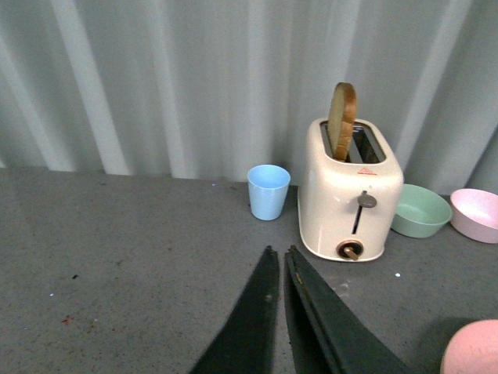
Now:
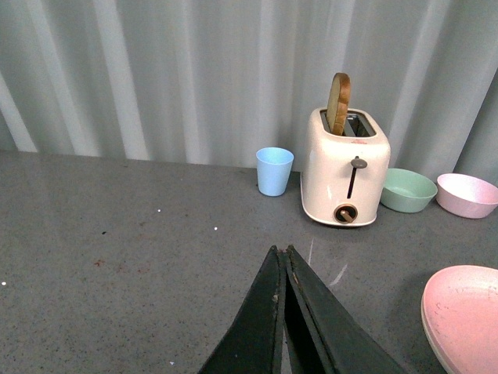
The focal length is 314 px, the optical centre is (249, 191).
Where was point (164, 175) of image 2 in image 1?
[145, 194]
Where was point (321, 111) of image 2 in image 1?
[321, 123]
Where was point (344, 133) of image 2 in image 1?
[348, 156]
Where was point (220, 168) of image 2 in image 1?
[208, 182]
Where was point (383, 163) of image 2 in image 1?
[393, 196]
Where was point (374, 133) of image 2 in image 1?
[383, 157]
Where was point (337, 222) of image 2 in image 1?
[340, 258]
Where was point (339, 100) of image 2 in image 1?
[343, 119]
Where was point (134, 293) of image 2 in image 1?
[106, 363]
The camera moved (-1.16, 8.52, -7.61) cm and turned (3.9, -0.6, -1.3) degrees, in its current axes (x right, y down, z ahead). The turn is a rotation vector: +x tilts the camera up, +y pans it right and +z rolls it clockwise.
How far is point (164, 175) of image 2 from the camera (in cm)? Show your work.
In image 1: (145, 194)
Lens distortion: small
Without the rotation = (145, 194) rotated by (-3.9, 0.6, 1.3) degrees = (148, 213)
Shift in y = 213 − 175 = 38 px
Pixels from centre = 213 − 191 = 22 px
Depth = (focal length × move down − pixels from centre × move ahead) / shift = (314 × 8.52 − 22 × (-7.61)) / 38 = (2675.28 − (-167.42)) / 38 = 2842.7 / 38 = 74.8 cm
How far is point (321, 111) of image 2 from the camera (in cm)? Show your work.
In image 1: (321, 123)
Lens distortion: small
Without the rotation = (321, 123) rotated by (-3.9, 0.6, 1.3) degrees = (325, 147)
Shift in y = 147 − 111 = 36 px
Pixels from centre = 147 − 191 = -44 px
Depth = (focal length × move down − pixels from centre × move ahead) / shift = (314 × 8.52 − (-44) × (-7.61)) / 36 = (2675.28 − 334.84) / 36 = 2340.44 / 36 = 65.0 cm
